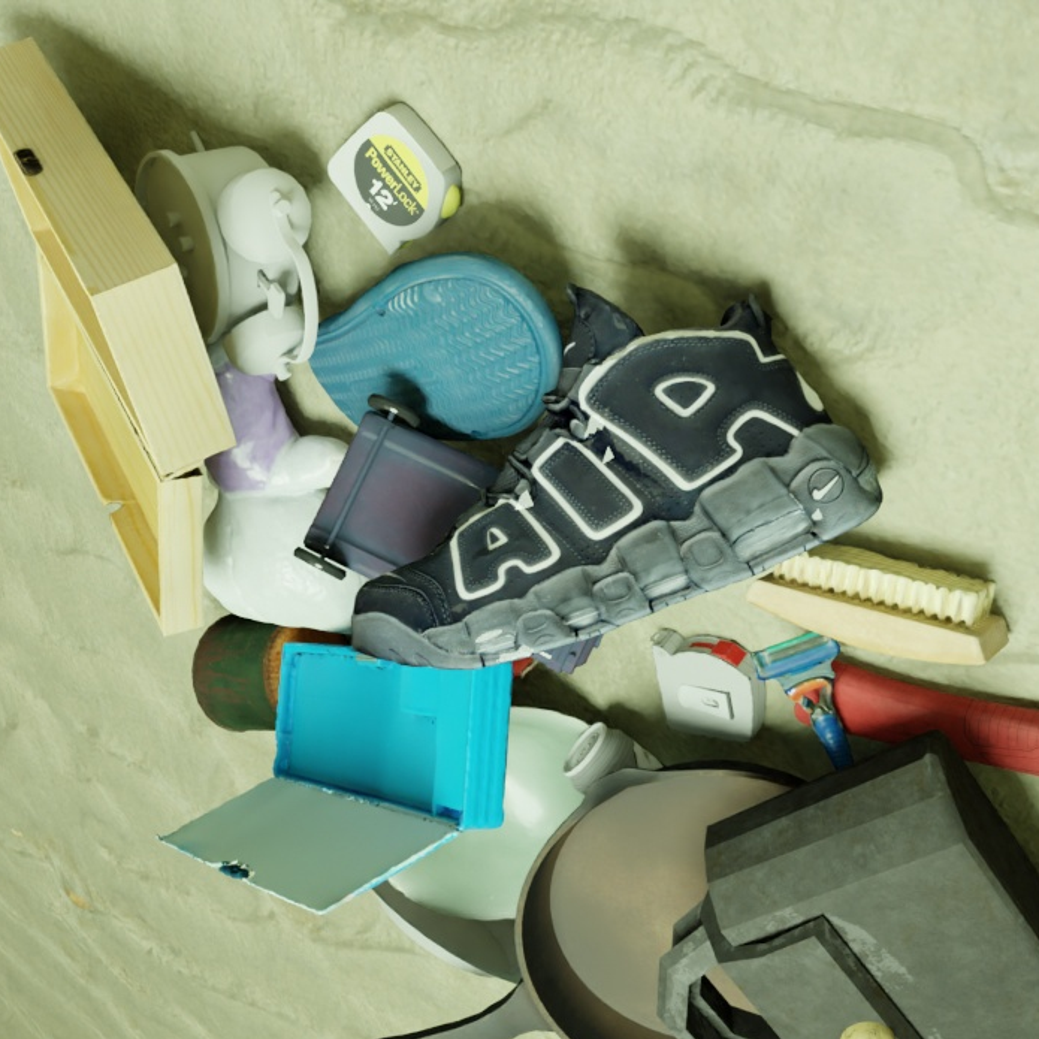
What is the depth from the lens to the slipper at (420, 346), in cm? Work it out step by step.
Edges: (314, 351), (563, 349)
Real span across the line of sight ≈ 13.2 cm
Span in the image = √((563 - 314)² + (351 - 349)²) = 249 px
Focal length ≈ 1370 px
Distance from the camera = focal length × real span / span in the image = 1370 × 13.2 / 249 = 72.6 cm
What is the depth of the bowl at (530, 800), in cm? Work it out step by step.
Edges: (580, 720), (442, 912)
Real span across the line of sight ≈ 15.2 cm
Span in the image = √((580 - 442)² + (912 - 720)²) = 236 px
Distance from the camera = focal length × real span / span in the image = 1370 × 15.2 / 236 = 88.2 cm
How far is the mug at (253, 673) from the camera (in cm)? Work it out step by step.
Edges: (198, 642), (347, 642)
Real span across the line of sight ≈ 10.4 cm
Span in the image = 347 - 198 = 149 px
Distance from the camera = focal length × real span / span in the image = 1370 × 10.4 / 149 = 95.6 cm
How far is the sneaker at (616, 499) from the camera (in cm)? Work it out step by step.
Edges: (352, 646), (867, 452)
Real span across the line of sight ≈ 25.1 cm
Span in the image = √((867 - 352)² + (646 - 452)²) = 550 px
Distance from the camera = focal length × real span / span in the image = 1370 × 25.1 / 550 = 62.5 cm
